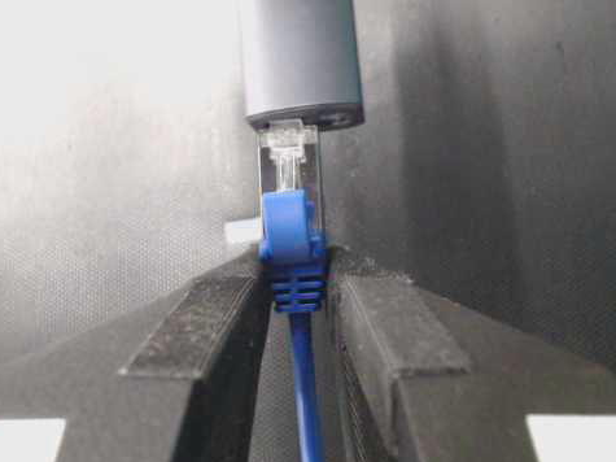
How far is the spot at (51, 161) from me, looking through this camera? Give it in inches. 9.5 inches
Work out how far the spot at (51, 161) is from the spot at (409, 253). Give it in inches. 4.2 inches
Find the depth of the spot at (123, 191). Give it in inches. 9.3 inches
